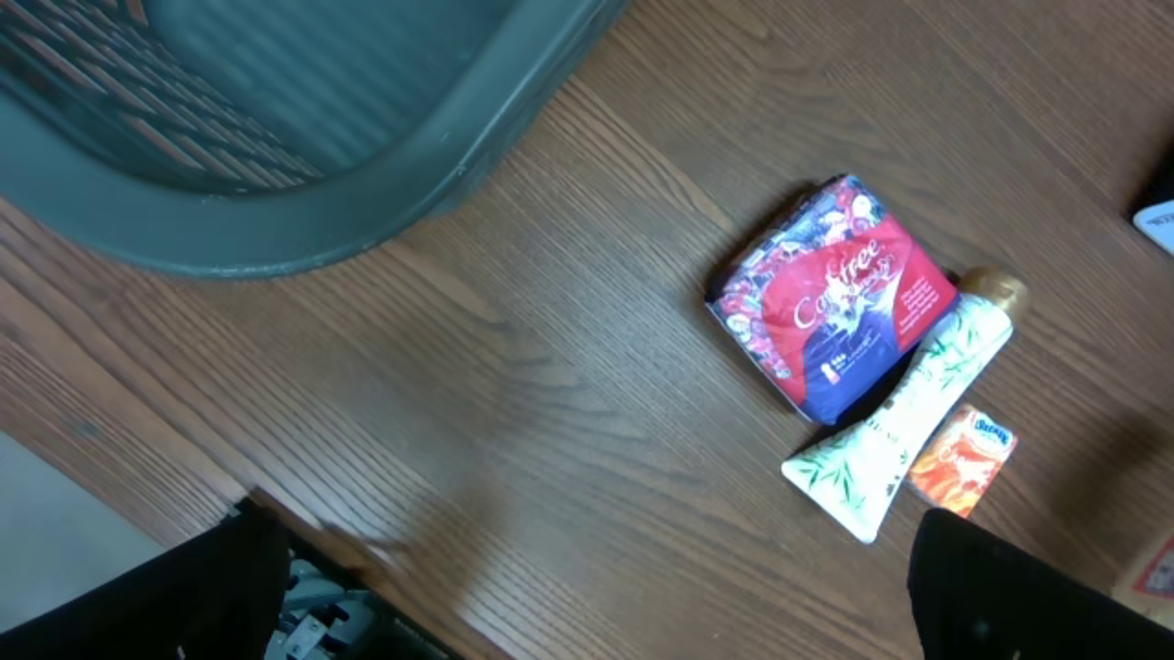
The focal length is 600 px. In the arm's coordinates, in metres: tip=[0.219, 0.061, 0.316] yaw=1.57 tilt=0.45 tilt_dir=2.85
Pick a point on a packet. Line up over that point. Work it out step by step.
Packet: at (833, 294)
Where the gripper would land: (525, 368)
Offset right in the image ≈ 0.194 m
Offset up in the image ≈ 0.052 m
Image right, in the arm's axes = (cos(yaw), sin(yaw)) = (cos(1.57), sin(1.57)) = (0.001, 1.000)
Image up, in the arm's axes = (-sin(yaw), cos(yaw)) = (-1.000, 0.001)
Move = offset right · image right + offset up · image up = 0.194 · (0.001, 1.000) + 0.052 · (-1.000, 0.001) = (-0.052, 0.194) m
Goal = tip + move = (0.219, 0.061) + (-0.052, 0.194) = (0.167, 0.255) m
Length of the move = √((-0.052)² + 0.194²) = 0.201 m
Lined up before moving (within 0.02 m)? 0.201 ≥ 0.02, so no
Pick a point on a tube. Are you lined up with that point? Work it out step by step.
Tube: at (850, 470)
Where the gripper would land: (525, 368)
Offset right in the image ≈ 0.219 m
Offset up in the image ≈ -0.067 m
Image right, in the arm's axes = (cos(yaw), sin(yaw)) = (cos(1.57), sin(1.57)) = (0.001, 1.000)
Image up, in the arm's axes = (-sin(yaw), cos(yaw)) = (-1.000, 0.001)
Move = offset right · image right + offset up · image up = 0.219 · (0.001, 1.000) + (-0.067) · (-1.000, 0.001) = (0.067, 0.219) m
Goal = tip + move = (0.219, 0.061) + (0.067, 0.219) = (0.286, 0.280) m
Length of the move = √(0.067² + 0.219²) = 0.229 m
Lined up (within 0.02 m)? 0.229 ≥ 0.02, so no
